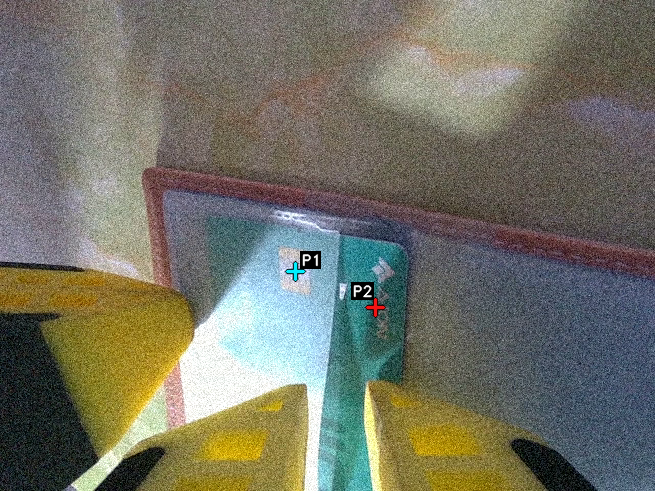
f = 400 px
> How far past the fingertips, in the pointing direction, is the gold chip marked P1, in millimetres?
17 mm
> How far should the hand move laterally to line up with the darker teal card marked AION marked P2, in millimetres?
8 mm right
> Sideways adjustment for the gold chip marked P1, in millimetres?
10 mm left
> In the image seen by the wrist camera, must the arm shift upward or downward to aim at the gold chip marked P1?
up
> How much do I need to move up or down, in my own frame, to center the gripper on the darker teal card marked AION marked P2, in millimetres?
22 mm up
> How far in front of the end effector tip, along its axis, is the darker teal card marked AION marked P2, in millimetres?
6 mm
